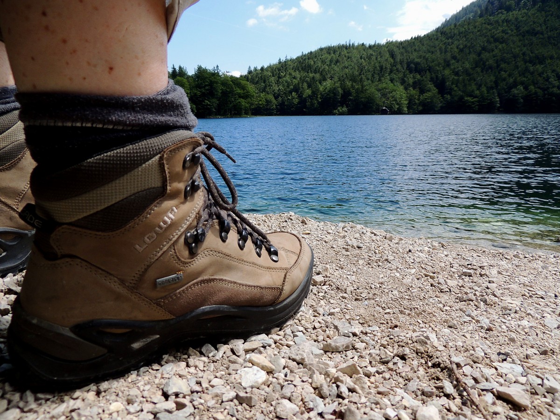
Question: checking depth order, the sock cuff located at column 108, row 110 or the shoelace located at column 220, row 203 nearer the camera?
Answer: The sock cuff is closest.

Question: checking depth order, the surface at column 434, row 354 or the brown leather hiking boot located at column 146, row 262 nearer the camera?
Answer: The brown leather hiking boot located at column 146, row 262 is closest.

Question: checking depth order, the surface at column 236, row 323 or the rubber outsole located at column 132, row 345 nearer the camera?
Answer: The rubber outsole located at column 132, row 345 is closest.

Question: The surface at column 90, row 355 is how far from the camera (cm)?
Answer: That's 34.1 centimeters.

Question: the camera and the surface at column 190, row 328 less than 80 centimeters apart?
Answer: yes

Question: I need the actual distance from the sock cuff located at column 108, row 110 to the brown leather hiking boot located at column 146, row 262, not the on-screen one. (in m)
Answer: Around 0.131 meters.

